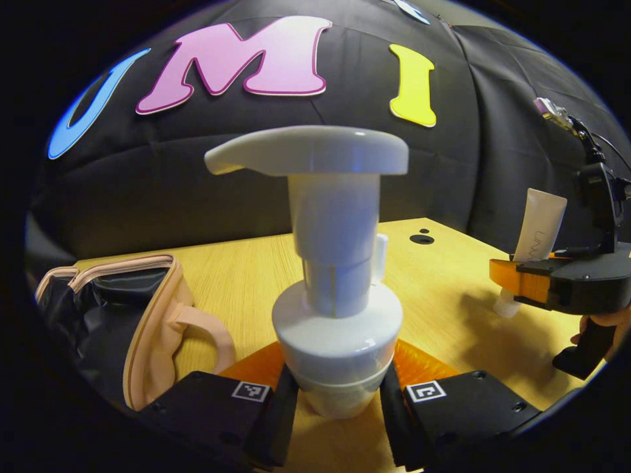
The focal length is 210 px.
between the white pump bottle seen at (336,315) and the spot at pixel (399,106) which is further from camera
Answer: the spot at pixel (399,106)
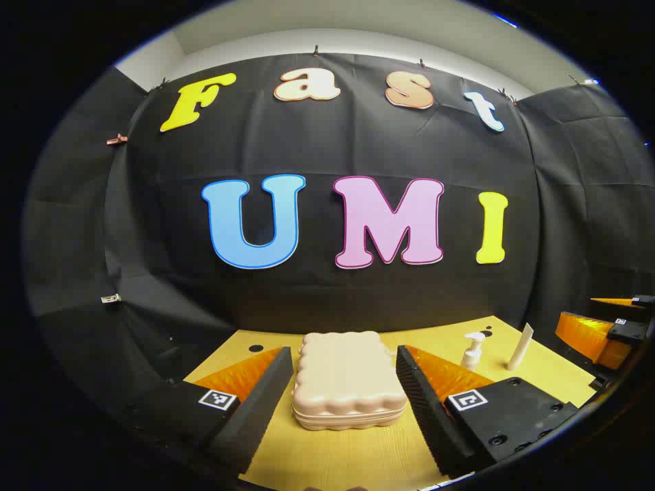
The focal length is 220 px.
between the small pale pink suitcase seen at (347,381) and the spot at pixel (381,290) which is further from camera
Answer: the spot at pixel (381,290)
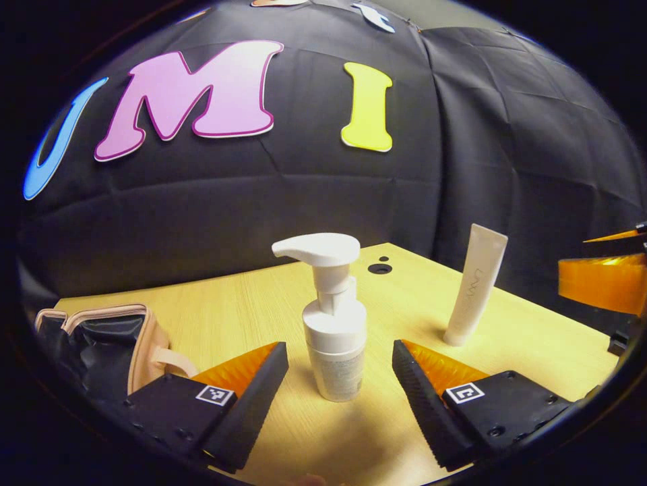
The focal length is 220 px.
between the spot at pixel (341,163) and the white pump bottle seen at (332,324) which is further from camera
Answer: the spot at pixel (341,163)
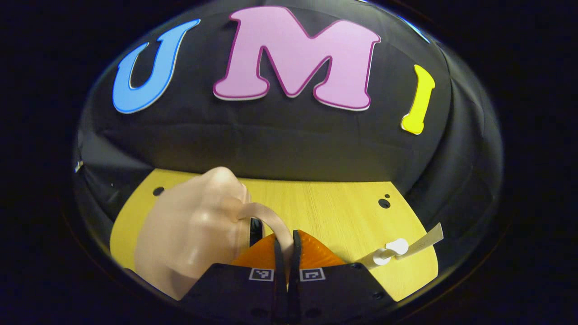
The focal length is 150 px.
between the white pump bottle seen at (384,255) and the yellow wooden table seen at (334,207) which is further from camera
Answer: the yellow wooden table
